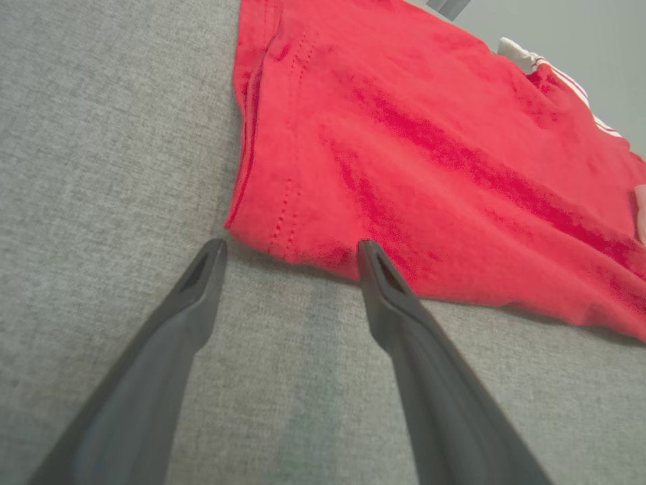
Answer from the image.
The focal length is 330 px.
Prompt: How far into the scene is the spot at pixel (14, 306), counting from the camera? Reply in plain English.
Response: Estimated at 7.0 cm.

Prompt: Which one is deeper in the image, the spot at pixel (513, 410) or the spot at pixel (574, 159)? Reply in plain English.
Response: The spot at pixel (574, 159) is more distant.

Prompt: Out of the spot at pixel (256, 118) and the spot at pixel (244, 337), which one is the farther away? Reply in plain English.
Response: That would be the spot at pixel (256, 118).

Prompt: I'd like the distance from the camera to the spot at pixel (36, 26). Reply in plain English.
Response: Looks like 9.5 cm.

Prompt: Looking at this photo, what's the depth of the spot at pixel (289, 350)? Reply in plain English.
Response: Somewhere near 10.2 cm.

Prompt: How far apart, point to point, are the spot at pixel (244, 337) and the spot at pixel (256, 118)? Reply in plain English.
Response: About 7.8 cm.

